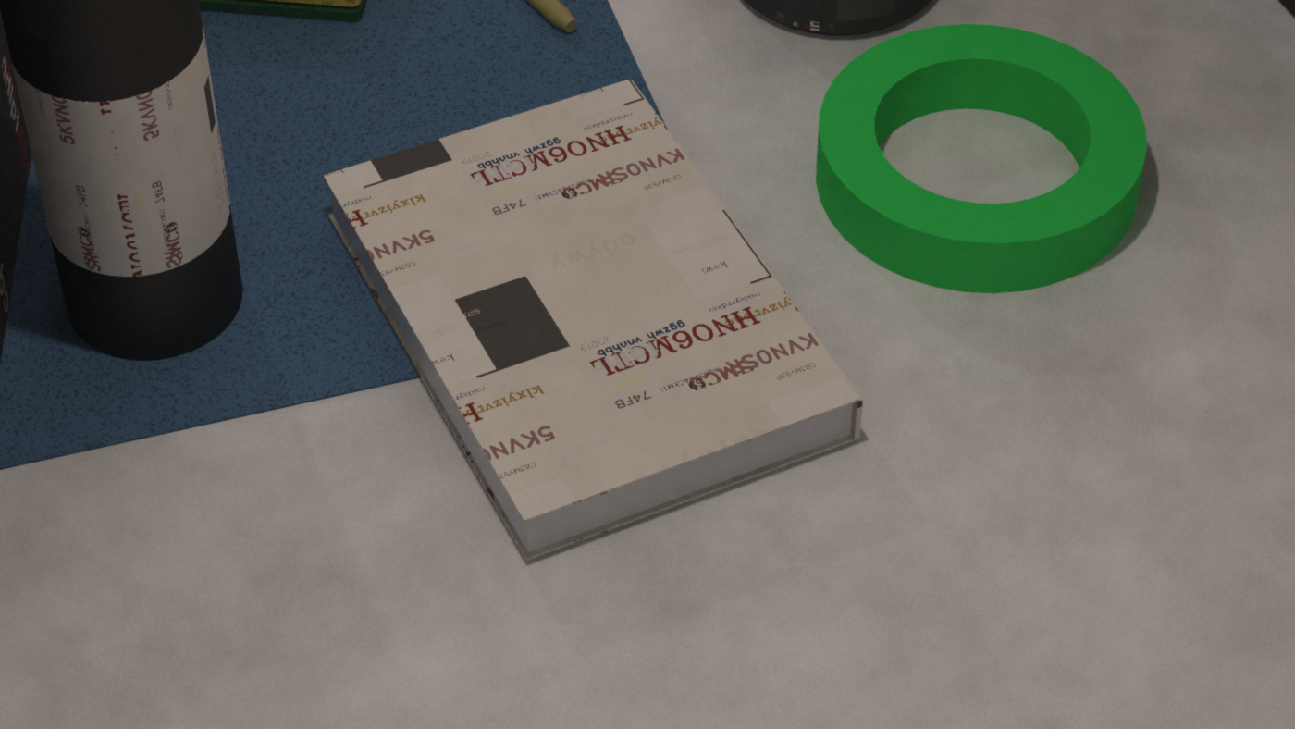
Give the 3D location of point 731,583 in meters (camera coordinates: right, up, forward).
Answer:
(0.026, -0.068, 0.861)

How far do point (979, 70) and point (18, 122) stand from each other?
1.127 feet

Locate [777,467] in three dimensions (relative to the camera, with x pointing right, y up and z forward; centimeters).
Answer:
(4.2, -3.3, 89.1)

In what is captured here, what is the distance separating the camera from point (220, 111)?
101.1cm

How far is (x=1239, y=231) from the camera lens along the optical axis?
0.97 m

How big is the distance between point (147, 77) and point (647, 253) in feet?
0.61

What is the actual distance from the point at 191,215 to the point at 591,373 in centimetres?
13.9

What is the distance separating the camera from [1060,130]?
3.275ft

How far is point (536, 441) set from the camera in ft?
2.87

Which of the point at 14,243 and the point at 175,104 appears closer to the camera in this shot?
the point at 175,104

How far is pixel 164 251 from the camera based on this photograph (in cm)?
89.2

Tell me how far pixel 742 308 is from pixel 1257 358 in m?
0.17

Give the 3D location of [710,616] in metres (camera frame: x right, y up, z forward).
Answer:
(0.020, -0.078, 0.852)

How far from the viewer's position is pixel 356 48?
1.04 m

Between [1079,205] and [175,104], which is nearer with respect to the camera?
[175,104]

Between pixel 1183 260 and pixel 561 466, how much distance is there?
0.24 m

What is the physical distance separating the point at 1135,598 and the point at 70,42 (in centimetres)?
36.7

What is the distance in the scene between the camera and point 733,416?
881 mm

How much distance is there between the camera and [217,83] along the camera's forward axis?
1.02 meters

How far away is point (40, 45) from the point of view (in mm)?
829

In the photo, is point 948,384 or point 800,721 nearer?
point 800,721
